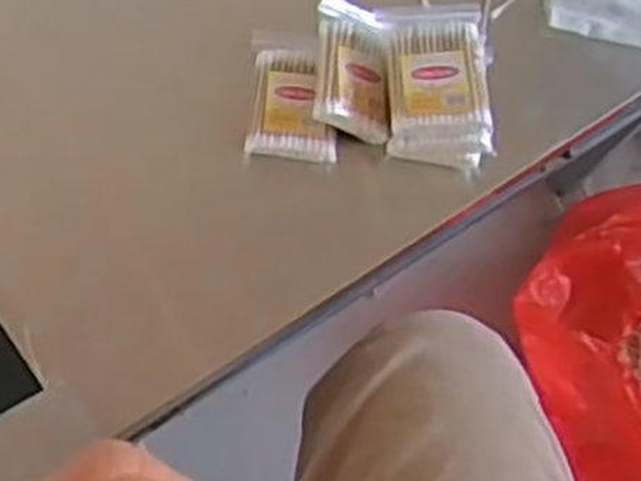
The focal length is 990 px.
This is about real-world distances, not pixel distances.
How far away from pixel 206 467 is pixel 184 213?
49.9 cm

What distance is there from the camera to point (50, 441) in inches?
22.41

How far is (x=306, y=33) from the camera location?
66.6 cm

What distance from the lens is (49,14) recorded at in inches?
25.79

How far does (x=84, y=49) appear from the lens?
0.651m

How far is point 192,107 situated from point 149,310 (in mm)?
140

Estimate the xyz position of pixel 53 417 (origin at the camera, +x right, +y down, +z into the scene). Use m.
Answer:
(-0.156, 0.104, 0.572)

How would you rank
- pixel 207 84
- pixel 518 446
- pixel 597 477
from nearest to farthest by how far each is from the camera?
pixel 518 446 → pixel 207 84 → pixel 597 477

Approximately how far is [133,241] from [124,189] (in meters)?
0.036

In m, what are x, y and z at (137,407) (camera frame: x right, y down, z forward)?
(-0.107, 0.097, 0.575)

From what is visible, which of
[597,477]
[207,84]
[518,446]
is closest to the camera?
[518,446]

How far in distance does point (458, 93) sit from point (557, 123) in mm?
105

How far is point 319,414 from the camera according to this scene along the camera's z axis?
0.657m

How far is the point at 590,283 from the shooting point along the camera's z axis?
3.480 feet

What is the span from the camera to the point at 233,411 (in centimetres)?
105.3

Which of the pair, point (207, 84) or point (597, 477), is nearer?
point (207, 84)

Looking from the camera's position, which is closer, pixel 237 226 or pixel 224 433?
pixel 237 226

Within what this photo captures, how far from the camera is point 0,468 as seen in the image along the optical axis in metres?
0.560

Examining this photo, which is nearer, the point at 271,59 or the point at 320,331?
the point at 271,59

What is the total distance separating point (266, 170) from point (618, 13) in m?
0.273

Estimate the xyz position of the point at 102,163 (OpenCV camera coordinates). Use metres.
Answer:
(-0.141, -0.049, 0.625)

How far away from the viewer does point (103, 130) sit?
63.2 centimetres

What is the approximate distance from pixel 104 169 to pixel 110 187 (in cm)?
1.4
